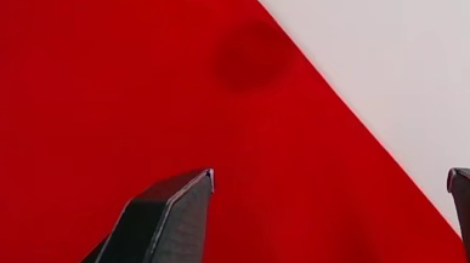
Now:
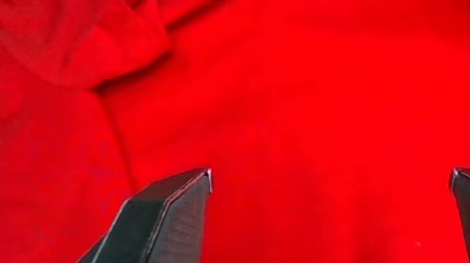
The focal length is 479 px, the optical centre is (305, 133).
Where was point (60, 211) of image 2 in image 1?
out of view
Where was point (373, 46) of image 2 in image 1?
out of view
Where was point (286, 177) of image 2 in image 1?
out of view
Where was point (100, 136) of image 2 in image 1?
out of view
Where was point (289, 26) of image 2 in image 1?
out of view
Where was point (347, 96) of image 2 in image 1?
[65, 51]
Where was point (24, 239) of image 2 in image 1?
out of view
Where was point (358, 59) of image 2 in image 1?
[77, 14]
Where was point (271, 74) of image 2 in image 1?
out of view
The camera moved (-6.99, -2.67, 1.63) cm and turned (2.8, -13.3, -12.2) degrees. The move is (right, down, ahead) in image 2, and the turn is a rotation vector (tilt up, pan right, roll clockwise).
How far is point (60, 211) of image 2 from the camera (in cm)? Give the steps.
Same point in image 1: out of view, so can't triangulate
Estimated depth ≈ 20.6 cm
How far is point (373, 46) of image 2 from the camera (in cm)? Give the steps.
Same point in image 1: out of view, so can't triangulate
Estimated depth ≈ 24.6 cm
